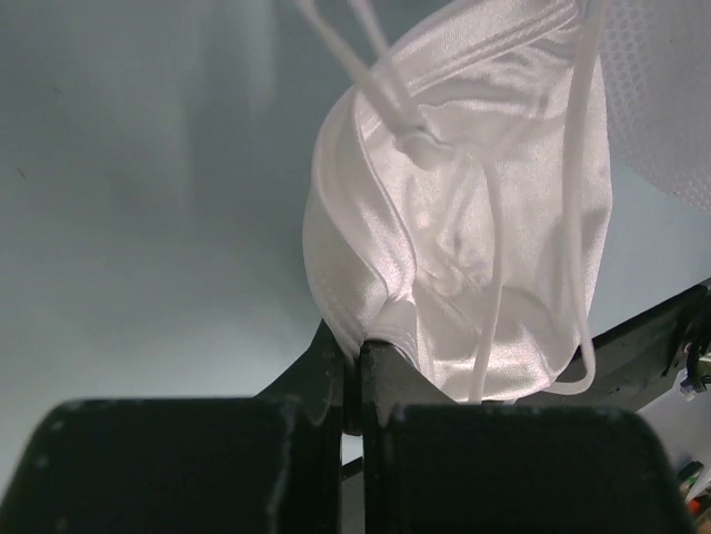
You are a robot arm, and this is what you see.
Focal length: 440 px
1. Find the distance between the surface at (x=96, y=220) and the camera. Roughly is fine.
About 12 cm
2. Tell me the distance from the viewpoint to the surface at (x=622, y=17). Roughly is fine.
About 15 cm
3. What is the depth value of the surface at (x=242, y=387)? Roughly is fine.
About 17 cm
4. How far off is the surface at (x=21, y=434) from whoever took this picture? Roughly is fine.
About 13 cm
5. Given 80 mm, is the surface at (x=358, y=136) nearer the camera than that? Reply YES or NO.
NO
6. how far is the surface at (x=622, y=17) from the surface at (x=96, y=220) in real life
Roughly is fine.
About 18 cm
